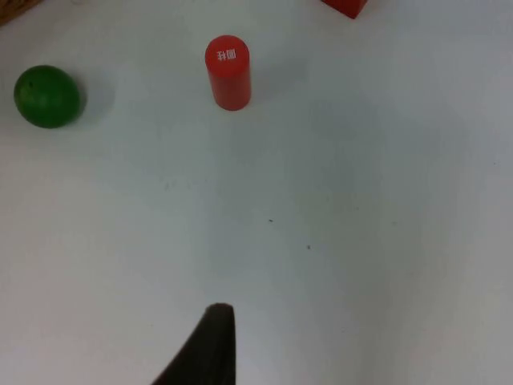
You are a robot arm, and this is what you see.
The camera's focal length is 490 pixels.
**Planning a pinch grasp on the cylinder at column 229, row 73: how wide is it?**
2.9 centimeters.

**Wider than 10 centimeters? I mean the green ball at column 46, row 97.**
No.

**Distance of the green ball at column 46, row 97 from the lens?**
33.9 centimeters.

